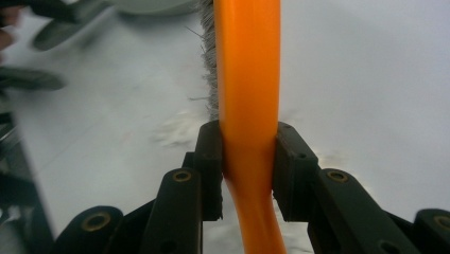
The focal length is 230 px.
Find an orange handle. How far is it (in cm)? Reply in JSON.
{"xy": [247, 18], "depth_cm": 7.9}
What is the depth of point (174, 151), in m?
0.224
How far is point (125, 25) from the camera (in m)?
0.282
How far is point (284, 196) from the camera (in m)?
0.080
